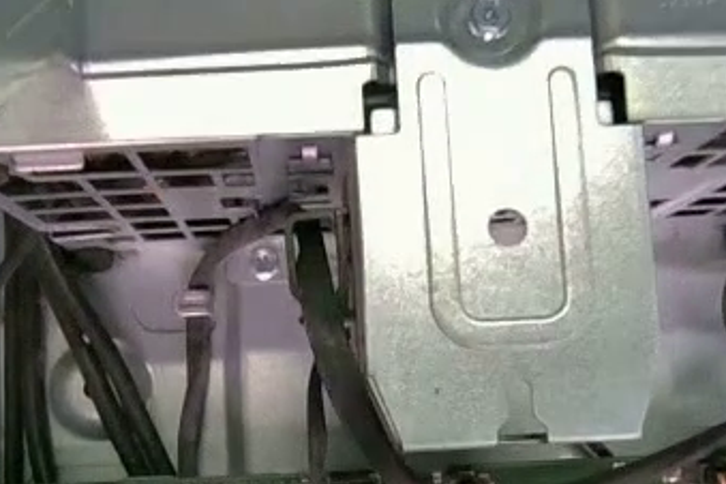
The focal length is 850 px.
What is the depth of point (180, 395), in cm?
23.5
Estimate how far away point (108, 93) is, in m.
0.144
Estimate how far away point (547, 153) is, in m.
0.141
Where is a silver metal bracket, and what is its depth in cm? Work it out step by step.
Pixel: (508, 298)
Opposite edges: (356, 195), (643, 176)
Span in the image = √((643 - 356)² + (195 - 176)²) = 288 px
Physical span ≈ 4.8 cm
Distance from the camera = focal length · physical span / span in the image = 850 · 4.8 / 288 = 14.2 cm
